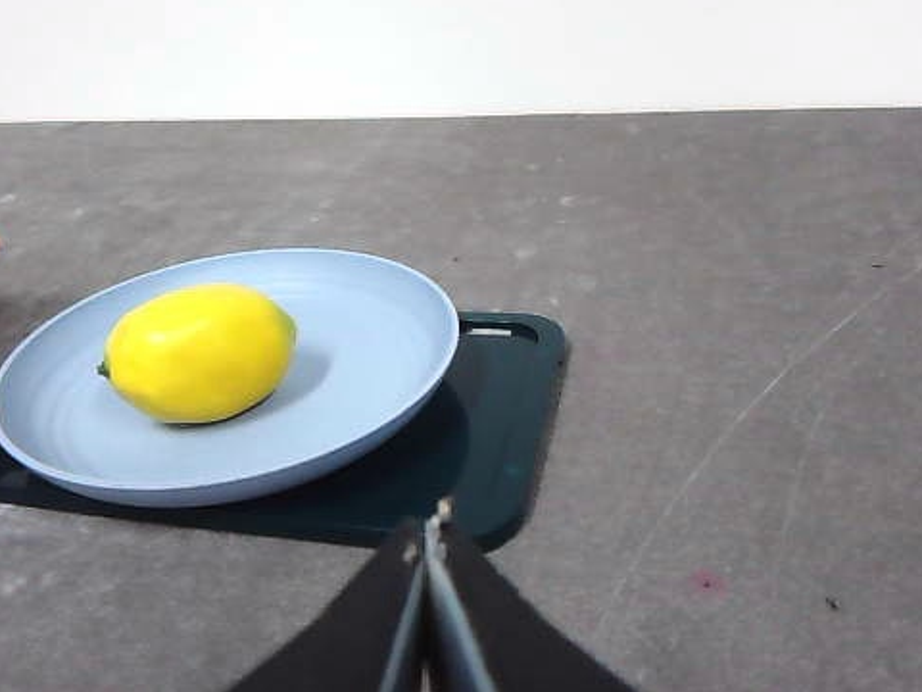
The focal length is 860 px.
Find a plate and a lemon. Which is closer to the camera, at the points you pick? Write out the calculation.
Plate: at (375, 323), depth: about 41.5 cm
Lemon: at (200, 352), depth: about 33.8 cm
Comparison: 33.8 < 41.5
Closer to the camera: lemon
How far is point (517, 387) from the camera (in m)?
0.380
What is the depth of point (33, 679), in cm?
27.3
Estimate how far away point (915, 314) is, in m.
0.409
